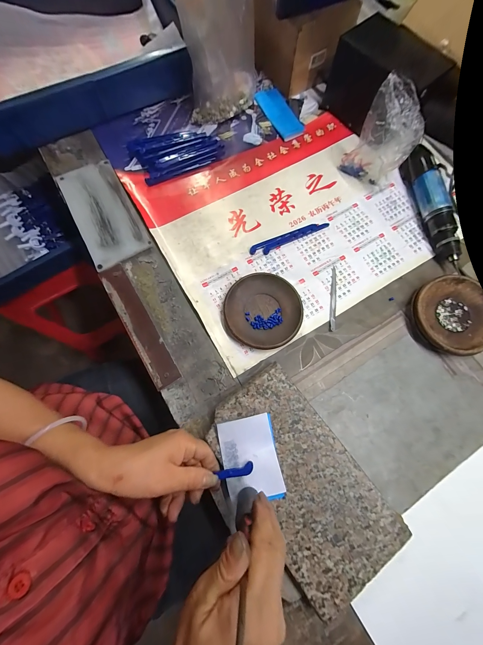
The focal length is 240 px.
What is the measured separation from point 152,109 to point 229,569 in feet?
2.277

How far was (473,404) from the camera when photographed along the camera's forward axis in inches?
13.13

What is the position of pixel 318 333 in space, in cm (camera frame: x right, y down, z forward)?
(11.5, 1.7, 35.8)

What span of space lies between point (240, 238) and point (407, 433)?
14.85 inches

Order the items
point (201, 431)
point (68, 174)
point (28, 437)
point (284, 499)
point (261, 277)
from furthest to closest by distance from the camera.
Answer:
point (68, 174) → point (261, 277) → point (201, 431) → point (284, 499) → point (28, 437)

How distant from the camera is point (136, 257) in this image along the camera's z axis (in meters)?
0.385

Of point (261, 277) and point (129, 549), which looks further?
point (261, 277)

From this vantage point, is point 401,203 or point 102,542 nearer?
point 102,542

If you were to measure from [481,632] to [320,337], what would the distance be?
37.6cm

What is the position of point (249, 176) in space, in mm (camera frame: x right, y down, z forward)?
(15, -267, 436)

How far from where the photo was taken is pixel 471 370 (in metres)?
0.346

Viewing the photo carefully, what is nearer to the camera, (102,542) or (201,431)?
(102,542)

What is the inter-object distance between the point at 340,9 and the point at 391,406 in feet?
2.074

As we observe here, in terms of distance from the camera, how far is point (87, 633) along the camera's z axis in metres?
0.165

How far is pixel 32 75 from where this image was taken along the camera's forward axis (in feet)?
1.641

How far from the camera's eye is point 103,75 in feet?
1.294

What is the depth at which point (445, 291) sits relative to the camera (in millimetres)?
357

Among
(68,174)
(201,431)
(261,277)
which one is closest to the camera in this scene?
(201,431)

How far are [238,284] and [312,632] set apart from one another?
1.402 ft

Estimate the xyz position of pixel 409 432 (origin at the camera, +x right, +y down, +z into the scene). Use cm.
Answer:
(22.9, 15.0, 32.4)

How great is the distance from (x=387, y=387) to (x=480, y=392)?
13.2 cm

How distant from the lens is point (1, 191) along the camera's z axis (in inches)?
22.94

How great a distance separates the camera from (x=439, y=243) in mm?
378
